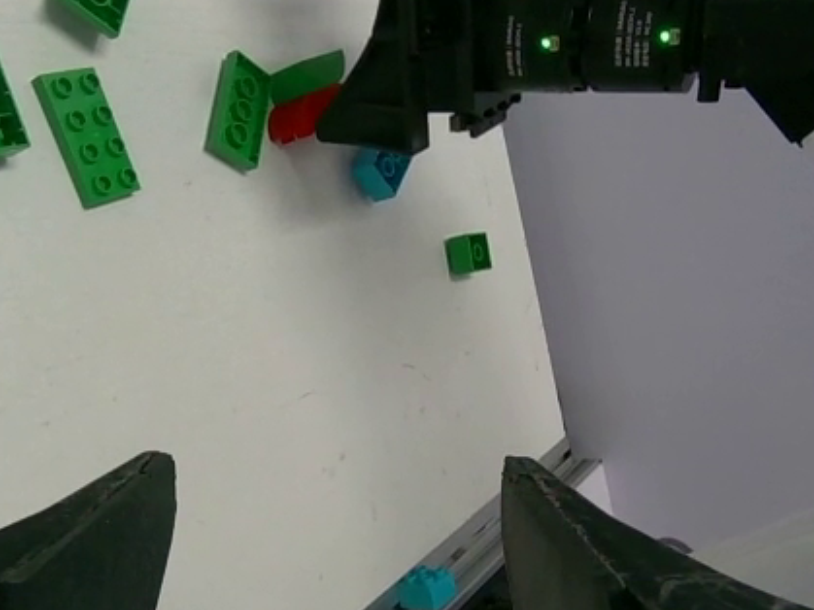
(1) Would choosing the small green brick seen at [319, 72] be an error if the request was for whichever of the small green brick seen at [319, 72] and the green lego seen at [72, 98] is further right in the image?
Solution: no
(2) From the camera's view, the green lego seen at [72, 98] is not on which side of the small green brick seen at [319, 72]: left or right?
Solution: right
